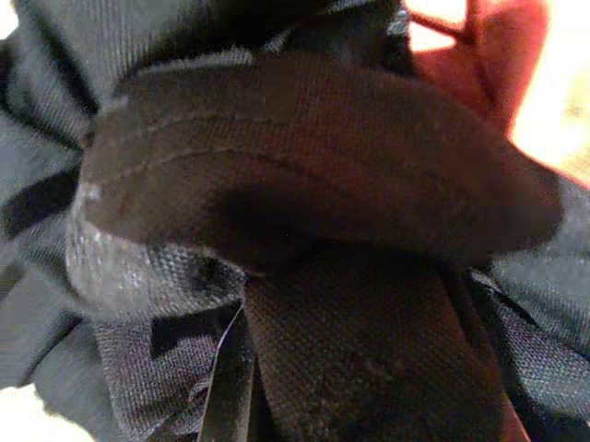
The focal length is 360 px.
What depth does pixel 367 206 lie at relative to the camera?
0.068 m

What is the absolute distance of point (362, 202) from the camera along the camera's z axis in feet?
0.222

